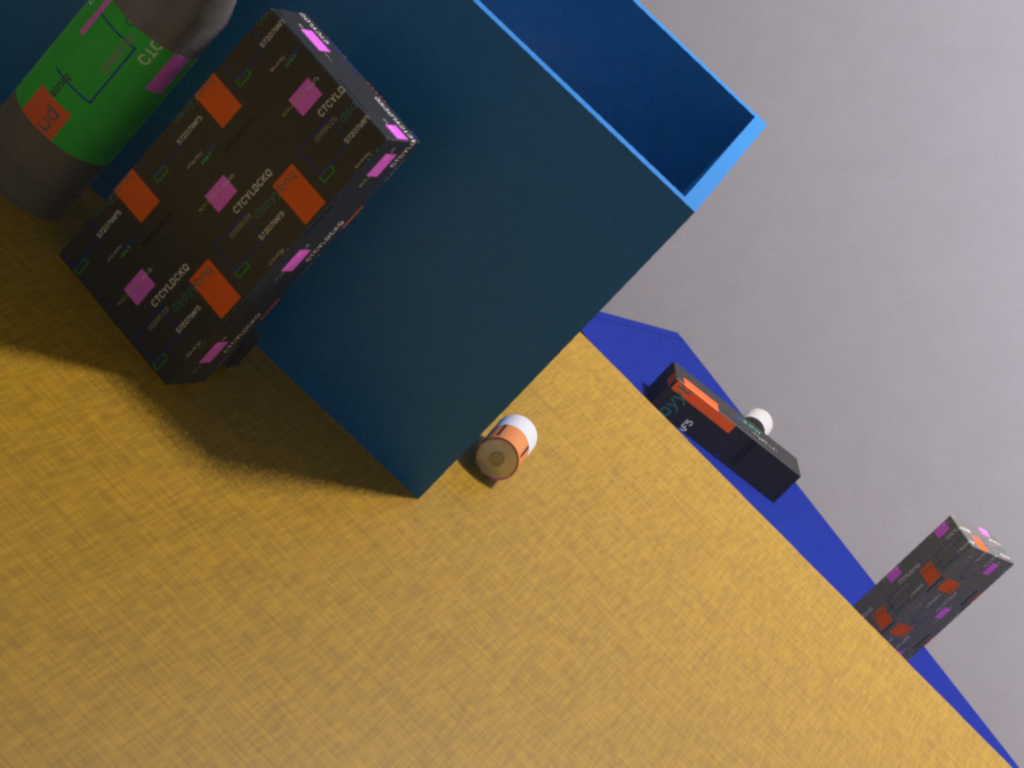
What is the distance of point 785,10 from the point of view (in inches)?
172.01

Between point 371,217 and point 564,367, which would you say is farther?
point 564,367

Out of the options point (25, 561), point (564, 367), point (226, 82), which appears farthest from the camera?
point (564, 367)

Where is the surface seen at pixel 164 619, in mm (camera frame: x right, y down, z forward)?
(-149, 101, 1084)

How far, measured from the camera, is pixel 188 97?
52.49 inches

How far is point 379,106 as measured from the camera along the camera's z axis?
1219 mm

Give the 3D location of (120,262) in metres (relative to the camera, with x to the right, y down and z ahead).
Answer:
(-0.195, -0.060, 1.255)

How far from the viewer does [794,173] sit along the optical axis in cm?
432.3

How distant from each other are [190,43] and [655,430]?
0.573 m

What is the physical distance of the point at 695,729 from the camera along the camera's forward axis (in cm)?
139.6

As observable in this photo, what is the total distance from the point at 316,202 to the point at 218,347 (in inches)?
3.87

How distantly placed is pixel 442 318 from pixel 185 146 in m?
0.176

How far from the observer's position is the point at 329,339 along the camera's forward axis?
135.0 cm

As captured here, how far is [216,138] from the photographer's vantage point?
1.229 m

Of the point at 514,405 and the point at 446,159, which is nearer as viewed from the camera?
the point at 446,159

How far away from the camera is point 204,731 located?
1041mm

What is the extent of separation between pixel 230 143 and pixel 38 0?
7.17 inches

